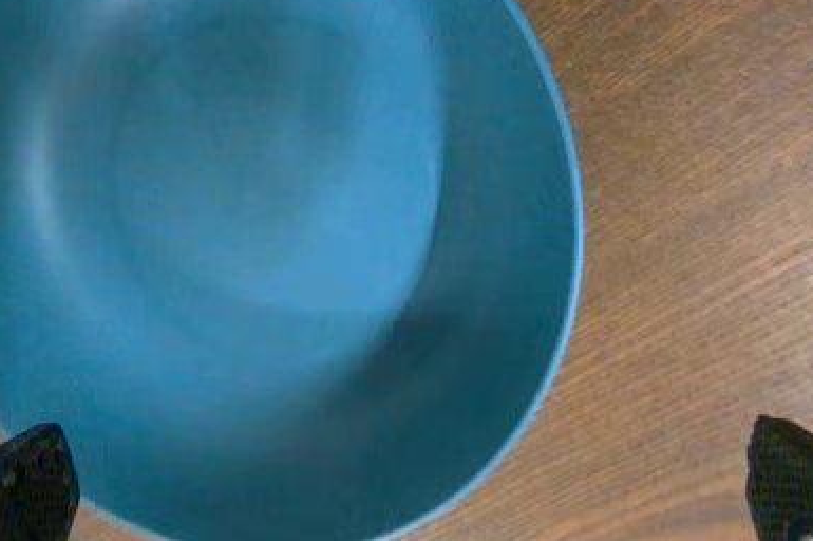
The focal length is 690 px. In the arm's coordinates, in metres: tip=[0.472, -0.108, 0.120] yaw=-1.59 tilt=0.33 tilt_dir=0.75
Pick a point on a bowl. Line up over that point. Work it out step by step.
Bowl: pixel (235, 172)
Where the gripper would land: (485, 260)
Error right in the picture ≈ -0.085 m
Error up in the picture ≈ 0.021 m
Picture right, in the arm's axes = (cos(yaw), sin(yaw)) = (cos(-1.59), sin(-1.59)) = (-0.019, -1.000)
Picture up, in the arm's axes = (-sin(yaw), cos(yaw)) = (1.000, -0.019)
Move = error right × picture right + error up × picture up = -0.085 × (-0.019, -1.000) + 0.021 × (1.000, -0.019) = (0.023, 0.085) m
New position = tip + move = (0.472, -0.108) + (0.023, 0.085) = (0.495, -0.023) m
Length of the move = √(0.023² + 0.085²) = 0.088 m
Lined up before moving (within 0.02 m)? 0.088 ≥ 0.02, so no
